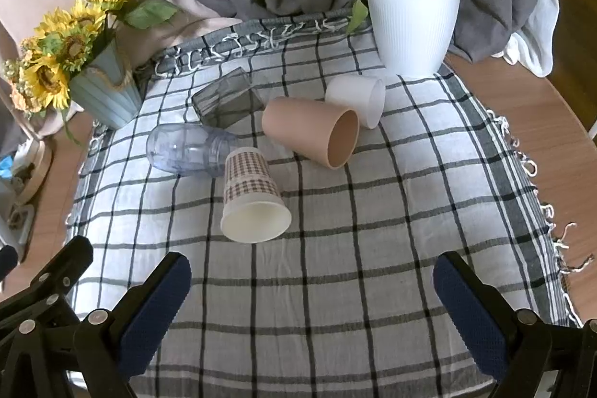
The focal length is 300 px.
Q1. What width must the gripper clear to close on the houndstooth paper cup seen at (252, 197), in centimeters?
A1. Around 6.0 cm, I'd say.

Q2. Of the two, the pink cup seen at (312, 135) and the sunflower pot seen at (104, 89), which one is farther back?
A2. The sunflower pot lies farther out.

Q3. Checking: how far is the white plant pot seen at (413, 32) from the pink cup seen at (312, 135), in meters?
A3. Somewhere around 0.212 m.

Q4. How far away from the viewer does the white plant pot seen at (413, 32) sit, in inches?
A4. The camera is 14.3 in from the white plant pot seen at (413, 32).

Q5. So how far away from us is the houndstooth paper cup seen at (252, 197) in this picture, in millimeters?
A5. Estimated at 281 mm.

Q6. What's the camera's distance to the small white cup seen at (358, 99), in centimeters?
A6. It's roughly 34.6 cm from the lens.

